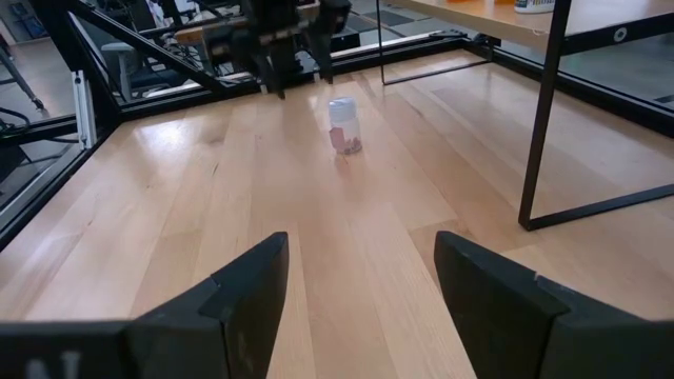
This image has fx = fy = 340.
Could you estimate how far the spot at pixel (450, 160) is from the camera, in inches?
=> 14.8
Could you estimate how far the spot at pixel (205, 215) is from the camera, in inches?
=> 14.3
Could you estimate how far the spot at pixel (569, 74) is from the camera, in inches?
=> 18.6
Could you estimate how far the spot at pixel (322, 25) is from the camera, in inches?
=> 16.5
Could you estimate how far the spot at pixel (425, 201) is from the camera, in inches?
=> 12.7
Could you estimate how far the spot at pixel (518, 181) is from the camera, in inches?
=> 12.8
